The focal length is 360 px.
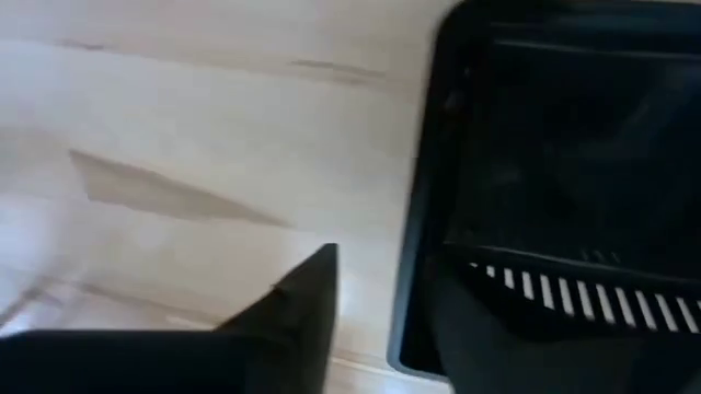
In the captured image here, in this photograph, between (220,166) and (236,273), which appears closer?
(220,166)

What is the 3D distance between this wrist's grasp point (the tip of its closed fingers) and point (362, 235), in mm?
56

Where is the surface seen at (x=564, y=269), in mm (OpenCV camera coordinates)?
(86, 28, 142)

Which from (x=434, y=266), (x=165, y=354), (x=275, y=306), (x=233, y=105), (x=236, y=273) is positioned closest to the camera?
(x=165, y=354)

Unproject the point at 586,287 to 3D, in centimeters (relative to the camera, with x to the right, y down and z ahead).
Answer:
(9.3, 3.5, 13.9)

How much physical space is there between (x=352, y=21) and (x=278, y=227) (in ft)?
0.327

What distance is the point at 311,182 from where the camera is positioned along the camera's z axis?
0.155 m

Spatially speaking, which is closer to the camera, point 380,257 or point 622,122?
point 622,122

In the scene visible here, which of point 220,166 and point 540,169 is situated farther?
point 220,166

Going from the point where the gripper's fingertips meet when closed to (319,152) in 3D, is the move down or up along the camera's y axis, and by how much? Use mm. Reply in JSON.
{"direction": "up", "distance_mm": 38}

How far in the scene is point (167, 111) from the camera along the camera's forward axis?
0.150 meters

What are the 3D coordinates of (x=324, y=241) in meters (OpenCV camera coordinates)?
(-0.014, 0.020, 0.173)

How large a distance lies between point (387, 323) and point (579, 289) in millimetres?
99

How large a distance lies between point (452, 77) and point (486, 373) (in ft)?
0.282

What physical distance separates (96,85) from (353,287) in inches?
5.90

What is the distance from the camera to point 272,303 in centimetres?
6.7

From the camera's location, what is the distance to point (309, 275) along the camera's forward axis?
80mm

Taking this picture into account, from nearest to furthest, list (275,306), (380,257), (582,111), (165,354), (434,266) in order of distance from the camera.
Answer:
(165,354) → (275,306) → (434,266) → (582,111) → (380,257)

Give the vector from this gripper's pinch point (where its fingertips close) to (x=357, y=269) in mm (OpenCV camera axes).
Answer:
(-8, 16, 70)

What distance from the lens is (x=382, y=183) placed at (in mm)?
147

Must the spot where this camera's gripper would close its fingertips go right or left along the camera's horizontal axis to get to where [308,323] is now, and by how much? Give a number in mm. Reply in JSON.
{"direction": "left", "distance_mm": 18}

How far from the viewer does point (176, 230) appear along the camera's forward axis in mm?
193

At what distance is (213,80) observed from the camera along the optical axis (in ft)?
0.451

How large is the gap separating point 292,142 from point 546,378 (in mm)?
119

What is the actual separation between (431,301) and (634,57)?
0.089 m

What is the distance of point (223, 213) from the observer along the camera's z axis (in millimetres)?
178

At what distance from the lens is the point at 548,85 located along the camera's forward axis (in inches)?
4.26
